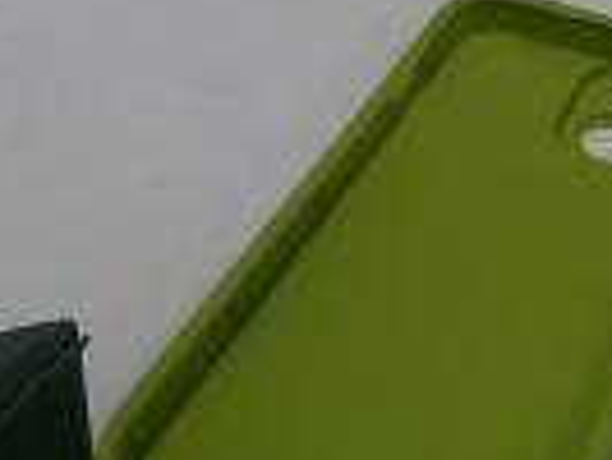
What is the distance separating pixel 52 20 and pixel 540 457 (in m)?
0.17

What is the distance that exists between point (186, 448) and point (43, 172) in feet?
0.27

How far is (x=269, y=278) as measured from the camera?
19.7 cm

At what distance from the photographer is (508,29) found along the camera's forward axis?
243mm

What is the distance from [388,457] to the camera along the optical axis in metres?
0.17

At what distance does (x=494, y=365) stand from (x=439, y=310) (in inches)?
0.64

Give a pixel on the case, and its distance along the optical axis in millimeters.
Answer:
(434,347), 183 millimeters

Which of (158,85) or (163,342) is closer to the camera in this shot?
(163,342)

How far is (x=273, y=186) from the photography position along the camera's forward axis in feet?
0.71

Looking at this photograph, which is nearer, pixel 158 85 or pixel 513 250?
pixel 513 250

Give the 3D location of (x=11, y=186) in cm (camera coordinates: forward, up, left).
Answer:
(22.6, 0.9, 6.2)

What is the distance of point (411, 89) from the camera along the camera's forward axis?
0.23 m

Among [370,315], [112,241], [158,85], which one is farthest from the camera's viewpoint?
[158,85]

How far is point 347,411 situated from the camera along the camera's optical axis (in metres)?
0.17

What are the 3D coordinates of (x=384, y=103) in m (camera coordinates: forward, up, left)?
(0.221, 0.027, -0.018)

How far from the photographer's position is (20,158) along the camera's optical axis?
23.2 cm

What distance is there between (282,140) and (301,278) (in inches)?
1.66

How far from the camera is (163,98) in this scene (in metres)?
0.24
